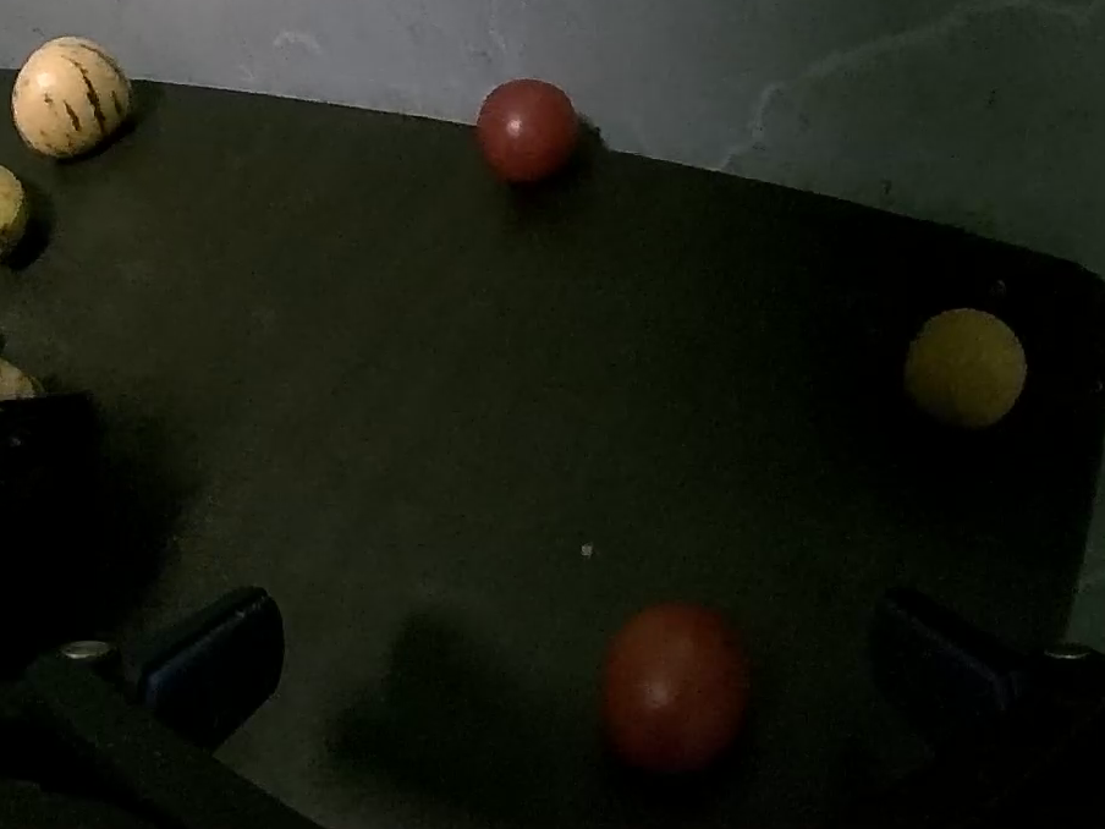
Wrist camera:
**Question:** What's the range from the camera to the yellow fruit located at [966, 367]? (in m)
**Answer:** About 0.188m.

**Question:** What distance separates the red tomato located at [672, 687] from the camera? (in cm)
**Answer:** About 15.3cm.

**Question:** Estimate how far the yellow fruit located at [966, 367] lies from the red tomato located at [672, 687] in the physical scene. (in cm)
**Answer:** About 9.5cm.

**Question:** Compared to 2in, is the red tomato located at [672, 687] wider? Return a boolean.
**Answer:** False

